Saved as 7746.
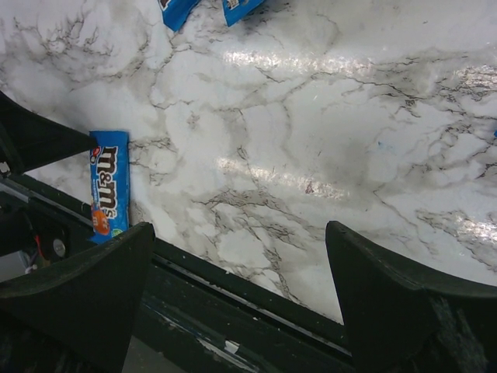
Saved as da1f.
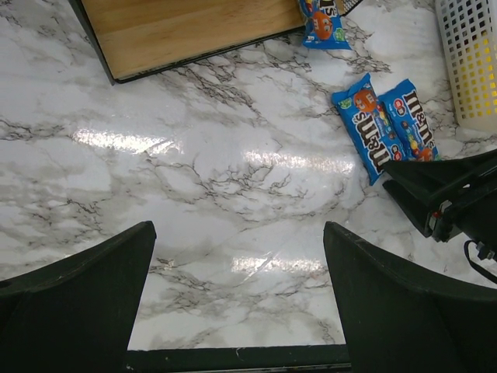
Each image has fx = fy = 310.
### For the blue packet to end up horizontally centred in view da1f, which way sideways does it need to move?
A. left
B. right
A

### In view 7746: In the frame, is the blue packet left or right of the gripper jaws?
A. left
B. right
A

